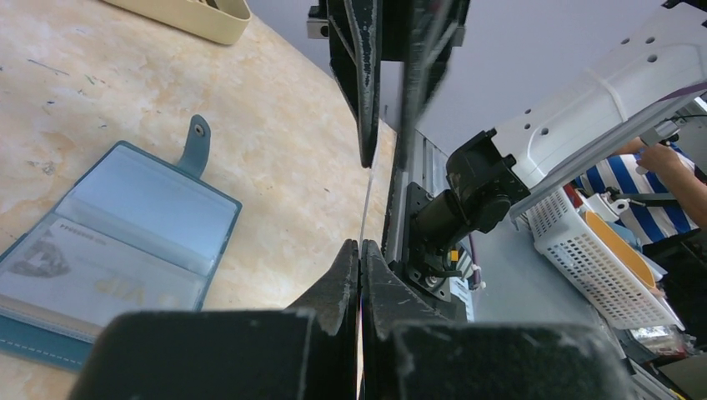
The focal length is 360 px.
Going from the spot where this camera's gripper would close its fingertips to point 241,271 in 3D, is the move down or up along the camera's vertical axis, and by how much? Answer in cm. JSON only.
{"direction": "down", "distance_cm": 3.5}

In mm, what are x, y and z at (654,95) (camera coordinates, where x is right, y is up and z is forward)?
(270, 96, 326)

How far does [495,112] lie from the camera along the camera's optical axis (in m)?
0.693

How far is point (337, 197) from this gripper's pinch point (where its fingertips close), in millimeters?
272

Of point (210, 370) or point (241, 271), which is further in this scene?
point (241, 271)

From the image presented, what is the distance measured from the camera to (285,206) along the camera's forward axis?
0.354m

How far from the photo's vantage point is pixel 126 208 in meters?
0.236

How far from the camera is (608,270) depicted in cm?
68.1

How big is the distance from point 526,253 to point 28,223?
0.723 meters

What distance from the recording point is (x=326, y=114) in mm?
526

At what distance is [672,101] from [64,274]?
0.789 meters

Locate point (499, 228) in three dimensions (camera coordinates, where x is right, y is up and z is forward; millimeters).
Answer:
(269, -55, 689)

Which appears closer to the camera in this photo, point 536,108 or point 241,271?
point 241,271

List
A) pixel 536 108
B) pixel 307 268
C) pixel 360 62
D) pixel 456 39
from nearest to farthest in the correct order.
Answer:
pixel 360 62
pixel 456 39
pixel 307 268
pixel 536 108

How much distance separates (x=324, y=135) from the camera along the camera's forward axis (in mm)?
487

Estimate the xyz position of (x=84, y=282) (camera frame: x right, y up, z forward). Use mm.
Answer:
(-151, -45, 195)

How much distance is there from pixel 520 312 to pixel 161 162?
1.673 feet

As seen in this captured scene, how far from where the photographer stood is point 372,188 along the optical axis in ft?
1.583

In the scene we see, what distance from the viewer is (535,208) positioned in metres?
0.807

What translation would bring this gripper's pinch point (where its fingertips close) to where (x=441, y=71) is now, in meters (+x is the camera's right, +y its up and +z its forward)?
(0.041, 0.084, 0.032)

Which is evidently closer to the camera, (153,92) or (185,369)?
(185,369)

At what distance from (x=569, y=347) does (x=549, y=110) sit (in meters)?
0.392

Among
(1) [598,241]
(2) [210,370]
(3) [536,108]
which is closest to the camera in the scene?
(2) [210,370]

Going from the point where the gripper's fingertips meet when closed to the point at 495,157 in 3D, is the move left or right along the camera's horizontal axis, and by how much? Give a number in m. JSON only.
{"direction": "right", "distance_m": 0.147}

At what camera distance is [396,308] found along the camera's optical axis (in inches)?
3.08

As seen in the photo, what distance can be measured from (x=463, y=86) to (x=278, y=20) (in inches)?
13.84

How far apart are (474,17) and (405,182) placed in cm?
31.2
